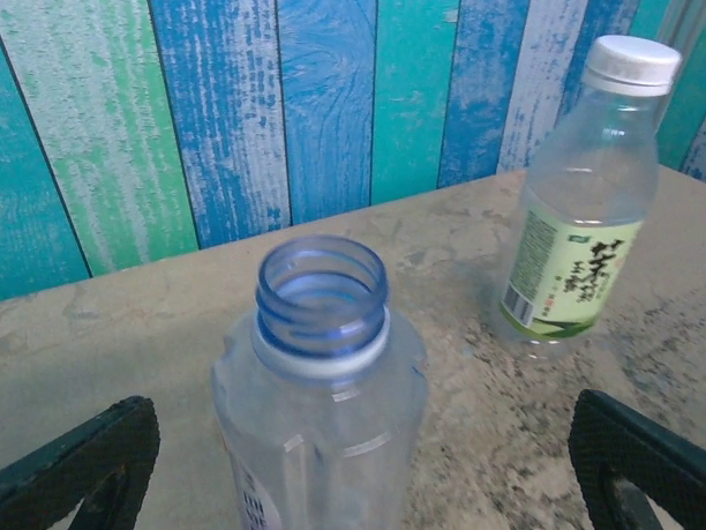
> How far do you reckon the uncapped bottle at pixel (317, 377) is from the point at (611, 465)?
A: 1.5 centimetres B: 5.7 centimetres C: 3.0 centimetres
B
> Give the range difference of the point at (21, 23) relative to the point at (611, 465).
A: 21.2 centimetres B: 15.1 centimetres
A
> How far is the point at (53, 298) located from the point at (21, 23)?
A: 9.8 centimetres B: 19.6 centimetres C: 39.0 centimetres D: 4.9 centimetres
B
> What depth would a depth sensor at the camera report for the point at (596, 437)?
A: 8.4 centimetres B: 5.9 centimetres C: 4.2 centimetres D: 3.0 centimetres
A
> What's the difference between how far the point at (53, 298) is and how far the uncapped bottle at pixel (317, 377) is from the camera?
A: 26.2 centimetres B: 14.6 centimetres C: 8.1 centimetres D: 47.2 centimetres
A
